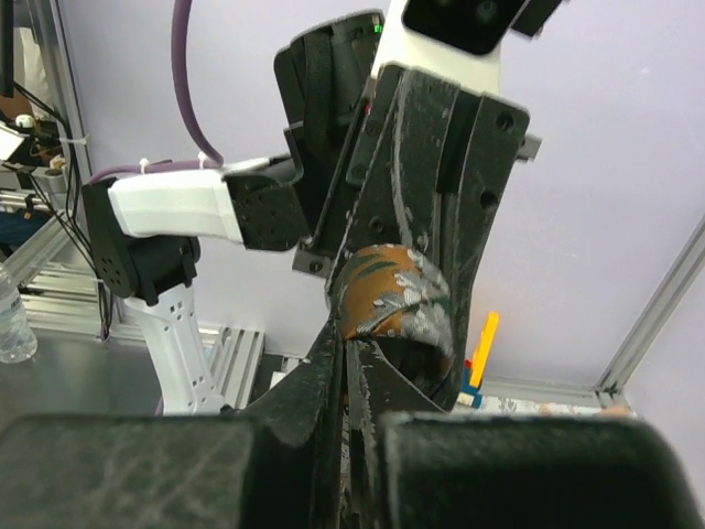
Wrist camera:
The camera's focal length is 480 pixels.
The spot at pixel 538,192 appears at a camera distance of 762 mm.
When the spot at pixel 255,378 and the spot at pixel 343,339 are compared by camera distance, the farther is the spot at pixel 255,378.
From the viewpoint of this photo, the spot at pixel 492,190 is 184 mm away.
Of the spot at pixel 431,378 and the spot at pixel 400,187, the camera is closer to the spot at pixel 431,378.
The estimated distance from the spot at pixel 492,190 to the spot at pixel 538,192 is 633 mm.
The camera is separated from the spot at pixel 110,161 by 750 mm.
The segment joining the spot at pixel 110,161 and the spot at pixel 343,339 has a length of 755 mm.
